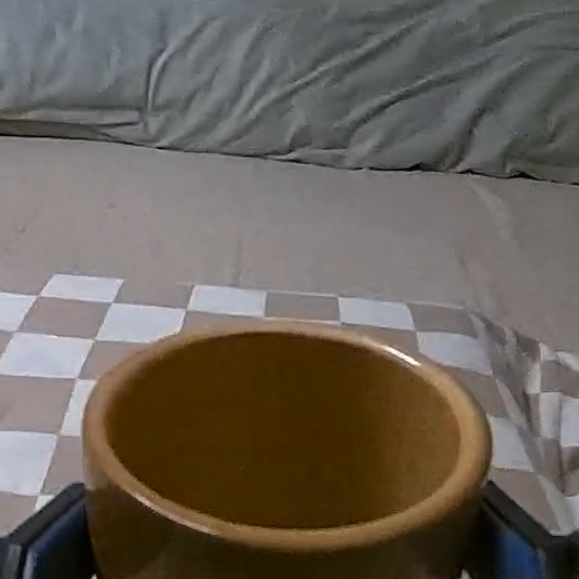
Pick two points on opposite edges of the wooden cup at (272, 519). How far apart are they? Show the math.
Actual size ≈ 5.6 cm
Edge pixels: (89, 519), (474, 519)
Apparent size = 474 - 89 = 385 px
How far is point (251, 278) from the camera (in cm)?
66.6
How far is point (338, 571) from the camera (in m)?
0.10
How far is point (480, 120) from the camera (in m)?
1.00
